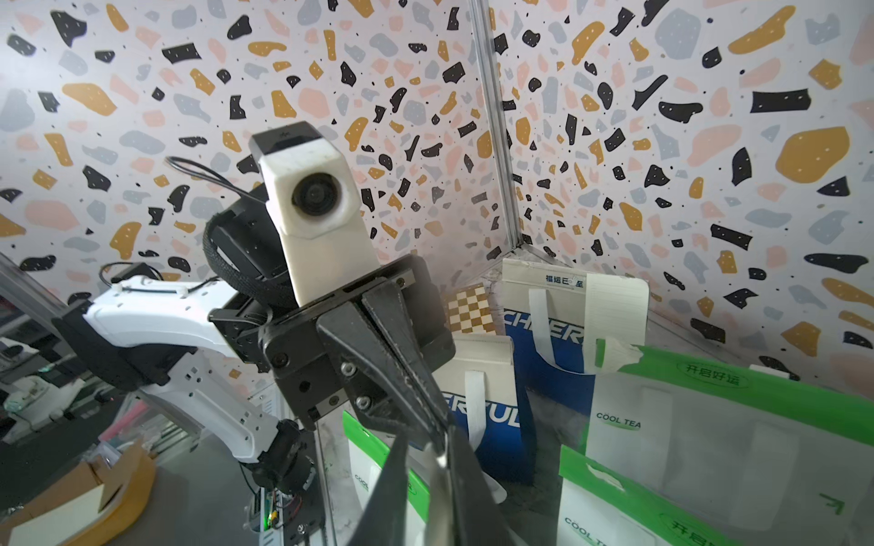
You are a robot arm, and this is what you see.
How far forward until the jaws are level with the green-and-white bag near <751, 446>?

About 0.119 metres, forward only.

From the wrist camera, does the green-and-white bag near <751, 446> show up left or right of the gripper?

Looks like right.

